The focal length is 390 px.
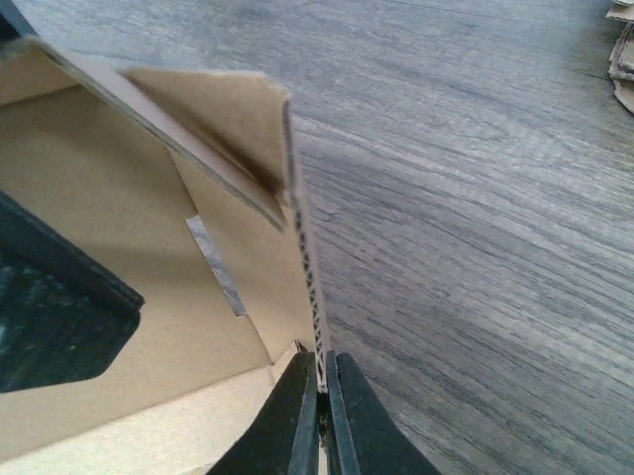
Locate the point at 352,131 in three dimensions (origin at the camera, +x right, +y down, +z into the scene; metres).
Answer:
(0.023, -0.065, 0.237)

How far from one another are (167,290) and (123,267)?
0.017 m

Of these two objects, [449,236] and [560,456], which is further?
[449,236]

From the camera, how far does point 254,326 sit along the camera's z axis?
15.2 centimetres

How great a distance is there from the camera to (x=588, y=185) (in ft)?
0.628

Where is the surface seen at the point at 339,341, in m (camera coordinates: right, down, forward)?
(0.011, 0.047, 0.172)

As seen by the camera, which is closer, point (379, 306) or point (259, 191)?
point (259, 191)

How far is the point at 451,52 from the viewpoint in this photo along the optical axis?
25.9 centimetres

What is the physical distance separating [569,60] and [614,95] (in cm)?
3.8

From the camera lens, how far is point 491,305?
6.67 inches

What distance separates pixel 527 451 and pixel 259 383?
0.341 ft

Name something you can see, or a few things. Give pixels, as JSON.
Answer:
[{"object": "upright side wall", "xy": [302, 228]}]

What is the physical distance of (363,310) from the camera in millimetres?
178

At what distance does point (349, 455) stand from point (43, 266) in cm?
4.8

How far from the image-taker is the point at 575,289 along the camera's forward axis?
0.167 meters

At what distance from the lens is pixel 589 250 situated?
175 millimetres

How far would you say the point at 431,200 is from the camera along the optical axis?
202 mm

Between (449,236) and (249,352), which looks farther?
(449,236)
